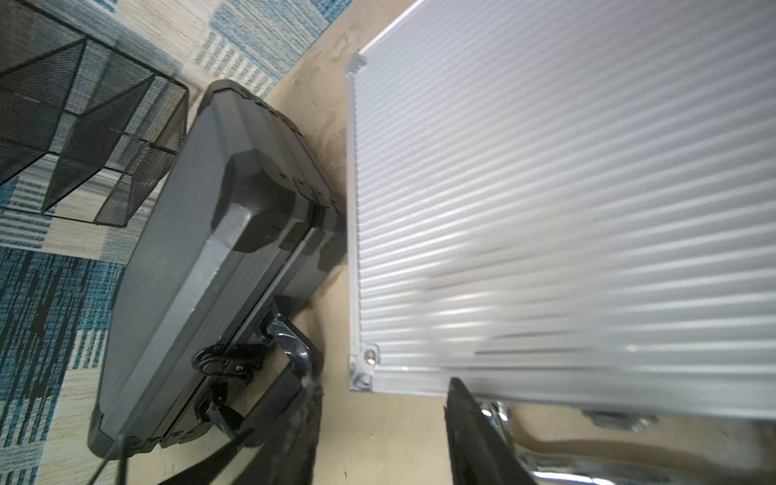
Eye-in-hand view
Question: sideways + vertical offset from gripper axis to the grey case near (241, 243)
Answer: 9.7 centimeters to the left / 0.4 centimeters up

Question: distance from camera to the grey case near (241, 243)?
Answer: approximately 18.4 centimeters

